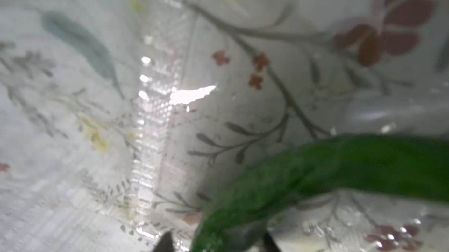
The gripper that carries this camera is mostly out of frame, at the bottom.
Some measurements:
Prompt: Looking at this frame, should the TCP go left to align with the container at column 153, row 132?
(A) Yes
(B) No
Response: (A)

